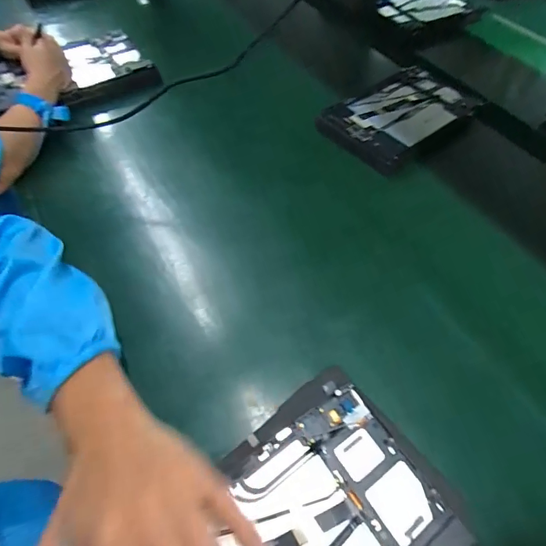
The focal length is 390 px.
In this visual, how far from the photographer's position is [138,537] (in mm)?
250

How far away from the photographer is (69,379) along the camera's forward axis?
32.5 centimetres

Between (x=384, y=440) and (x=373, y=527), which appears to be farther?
(x=384, y=440)

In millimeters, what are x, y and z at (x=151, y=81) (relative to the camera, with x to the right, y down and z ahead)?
(-201, -323, 656)

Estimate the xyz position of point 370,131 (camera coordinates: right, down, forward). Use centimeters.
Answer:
(14.6, -21.1, 55.5)

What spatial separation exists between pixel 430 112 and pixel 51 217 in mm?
584

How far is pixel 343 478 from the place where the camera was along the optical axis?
30.8 cm

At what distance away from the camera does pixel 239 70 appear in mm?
1117

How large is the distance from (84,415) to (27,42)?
22.97 inches

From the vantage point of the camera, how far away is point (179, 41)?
87.5 centimetres

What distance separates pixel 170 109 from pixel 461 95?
49.9 centimetres

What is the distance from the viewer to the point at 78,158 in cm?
54.7

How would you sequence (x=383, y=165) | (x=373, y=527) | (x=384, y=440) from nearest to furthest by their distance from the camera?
(x=373, y=527) → (x=384, y=440) → (x=383, y=165)

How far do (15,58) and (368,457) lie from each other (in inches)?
30.23

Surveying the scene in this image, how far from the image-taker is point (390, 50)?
0.834m

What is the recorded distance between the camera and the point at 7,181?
53.2 centimetres

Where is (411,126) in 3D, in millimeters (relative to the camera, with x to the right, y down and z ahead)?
(216, -227, 574)

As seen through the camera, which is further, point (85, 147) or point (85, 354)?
point (85, 147)

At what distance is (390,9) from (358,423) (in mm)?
858

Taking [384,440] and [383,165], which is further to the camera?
[383,165]

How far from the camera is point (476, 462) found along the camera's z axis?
421 millimetres

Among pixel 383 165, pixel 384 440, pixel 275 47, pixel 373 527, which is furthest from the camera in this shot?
pixel 275 47

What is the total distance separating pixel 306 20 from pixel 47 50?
0.634m
